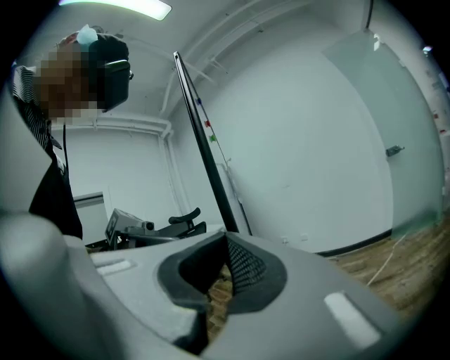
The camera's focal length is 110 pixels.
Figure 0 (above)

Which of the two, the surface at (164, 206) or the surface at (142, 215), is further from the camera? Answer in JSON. {"estimate": "surface at (164, 206)"}
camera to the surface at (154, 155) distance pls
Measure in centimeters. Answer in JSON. {"estimate_cm": 177}
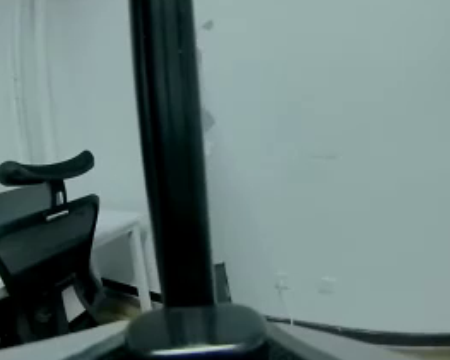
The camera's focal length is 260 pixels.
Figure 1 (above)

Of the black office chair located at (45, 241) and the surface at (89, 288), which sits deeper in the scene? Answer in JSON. {"estimate": "surface at (89, 288)"}
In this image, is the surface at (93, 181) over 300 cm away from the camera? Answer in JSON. {"estimate": false}
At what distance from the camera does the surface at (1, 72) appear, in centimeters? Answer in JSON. {"estimate_cm": 122}
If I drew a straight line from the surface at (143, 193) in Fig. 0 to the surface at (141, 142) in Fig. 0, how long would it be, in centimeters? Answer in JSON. {"estimate_cm": 96}
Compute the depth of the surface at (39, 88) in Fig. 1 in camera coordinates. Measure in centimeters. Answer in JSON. {"estimate_cm": 147}
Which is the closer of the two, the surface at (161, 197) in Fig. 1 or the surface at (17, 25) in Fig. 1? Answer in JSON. {"estimate": "surface at (161, 197) in Fig. 1"}
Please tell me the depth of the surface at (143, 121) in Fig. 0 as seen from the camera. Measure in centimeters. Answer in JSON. {"estimate_cm": 156}
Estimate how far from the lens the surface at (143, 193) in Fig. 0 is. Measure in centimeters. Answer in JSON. {"estimate_cm": 148}
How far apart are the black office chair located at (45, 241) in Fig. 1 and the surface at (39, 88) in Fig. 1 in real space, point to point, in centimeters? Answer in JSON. {"estimate_cm": 122}
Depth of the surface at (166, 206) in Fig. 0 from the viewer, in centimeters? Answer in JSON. {"estimate_cm": 167}
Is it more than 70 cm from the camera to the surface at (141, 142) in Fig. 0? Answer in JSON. {"estimate": true}
